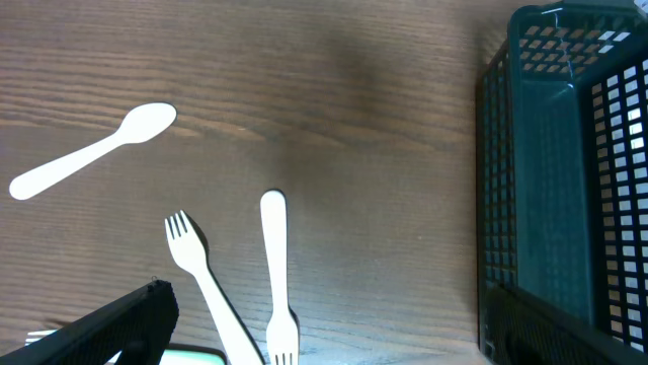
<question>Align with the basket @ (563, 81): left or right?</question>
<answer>right</answer>
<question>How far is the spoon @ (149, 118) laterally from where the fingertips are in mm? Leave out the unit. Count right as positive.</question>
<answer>-167</answer>
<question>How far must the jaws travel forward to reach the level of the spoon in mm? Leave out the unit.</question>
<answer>233</answer>
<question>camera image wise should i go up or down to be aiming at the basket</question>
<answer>up</answer>
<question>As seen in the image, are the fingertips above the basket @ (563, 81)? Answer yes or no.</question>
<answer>no</answer>
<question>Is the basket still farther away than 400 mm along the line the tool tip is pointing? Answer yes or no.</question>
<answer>no</answer>
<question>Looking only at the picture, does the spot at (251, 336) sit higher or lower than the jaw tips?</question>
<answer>lower</answer>
